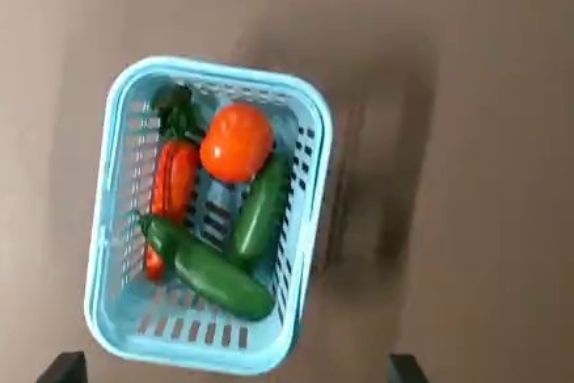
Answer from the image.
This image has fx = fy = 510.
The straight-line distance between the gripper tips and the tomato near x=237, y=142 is 378 mm.
